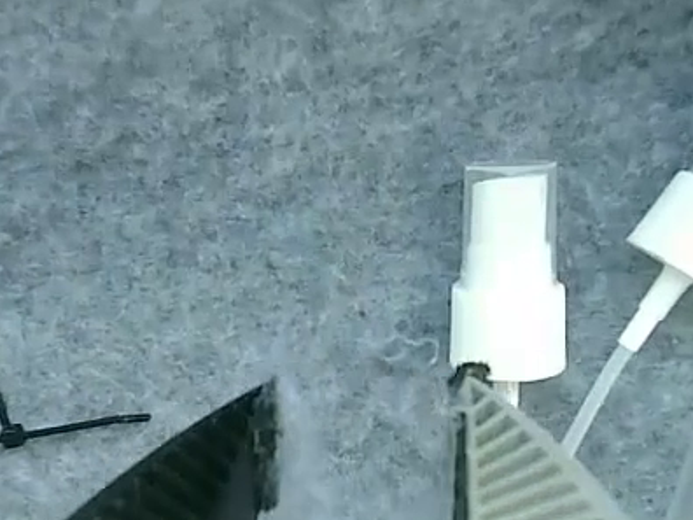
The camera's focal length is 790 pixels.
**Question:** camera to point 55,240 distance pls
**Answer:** 0.18 m or so.

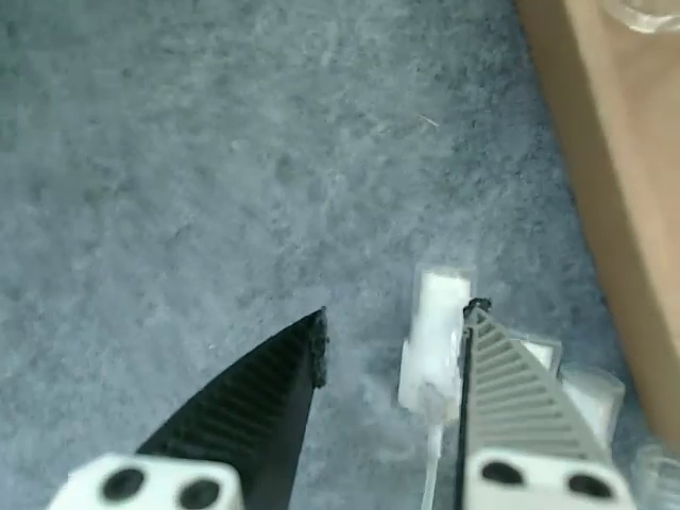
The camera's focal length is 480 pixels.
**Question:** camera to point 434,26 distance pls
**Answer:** 0.13 m or so.

